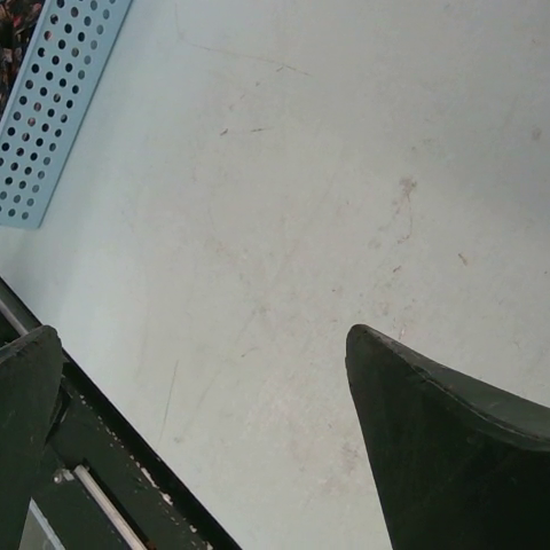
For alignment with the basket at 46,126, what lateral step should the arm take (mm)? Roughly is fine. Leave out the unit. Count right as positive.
-149

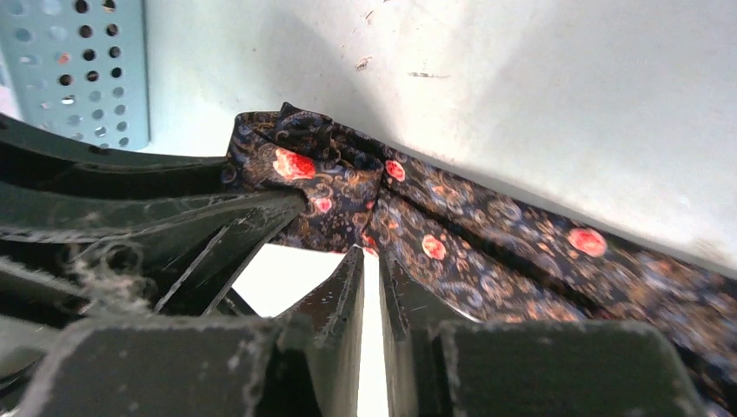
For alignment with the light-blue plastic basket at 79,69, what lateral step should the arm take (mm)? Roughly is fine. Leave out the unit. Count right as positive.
-186

